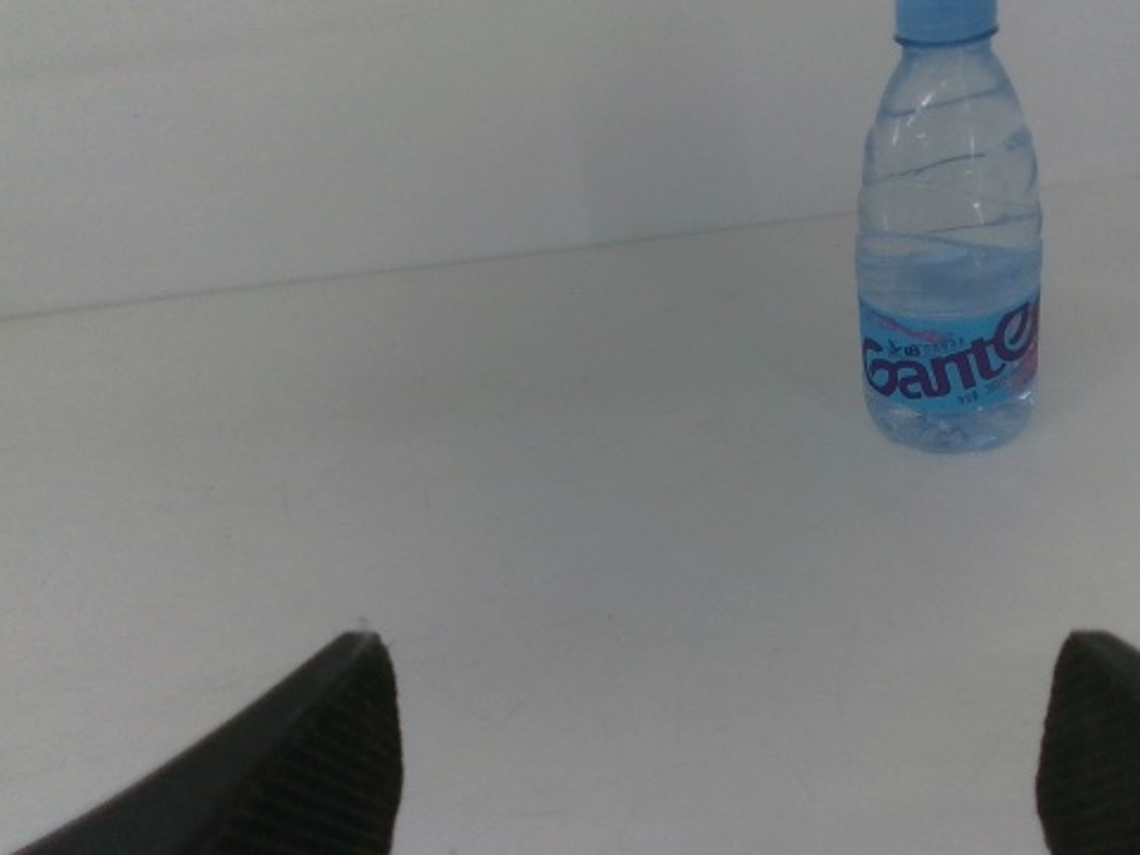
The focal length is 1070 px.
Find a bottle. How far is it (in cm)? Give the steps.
Position in the image: (951, 212)
Edges: (860, 225), (1039, 225)
Span in the image = 1039 - 860 = 179 px
Actual span ≈ 6.1 cm
Depth = focal length × actual span / span in the image = 1070 × 6.1 / 179 = 36.5 cm
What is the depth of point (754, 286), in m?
0.562
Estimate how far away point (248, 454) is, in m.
0.487
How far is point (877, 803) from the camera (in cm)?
28.1
